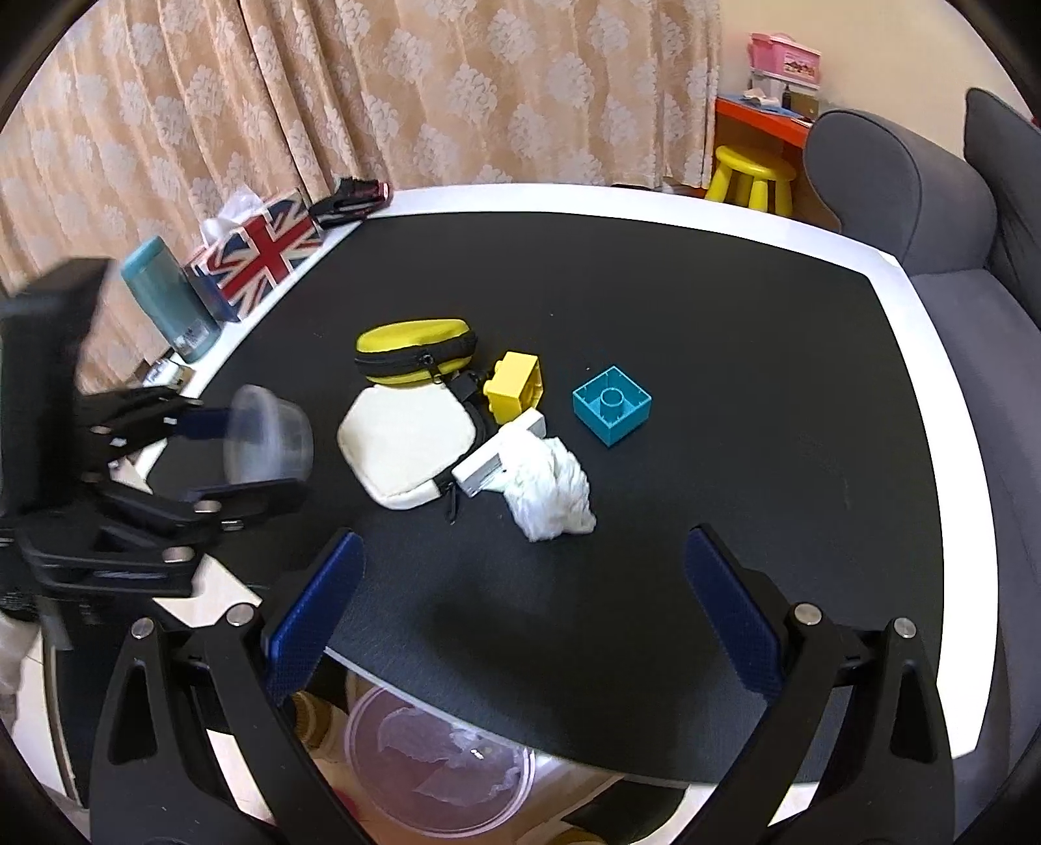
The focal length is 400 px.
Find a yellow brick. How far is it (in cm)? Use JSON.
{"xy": [514, 384], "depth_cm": 21.7}
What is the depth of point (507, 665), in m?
0.160
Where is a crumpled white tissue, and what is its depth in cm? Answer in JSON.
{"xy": [550, 491], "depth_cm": 17.7}
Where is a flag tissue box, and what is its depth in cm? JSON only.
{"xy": [261, 251], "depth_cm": 37.8}
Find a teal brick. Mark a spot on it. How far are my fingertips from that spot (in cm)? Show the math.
Where the fingertips would meet: pixel (524, 531), depth ≈ 12.9 cm
Teal brick: pixel (612, 403), depth ≈ 22.3 cm
Forward = object depth - fingertip depth = 22.3 - 12.9 = 9.4 cm
Right of the fingertips ≈ 5.1 cm
Down from the fingertips ≈ -4.6 cm
Straight-line distance = √(forward² + right² + down²) = √(9.4² + 5.1² + (-4.6)²) = 11.6 cm
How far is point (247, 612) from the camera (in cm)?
6.5
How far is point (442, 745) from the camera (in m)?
0.415
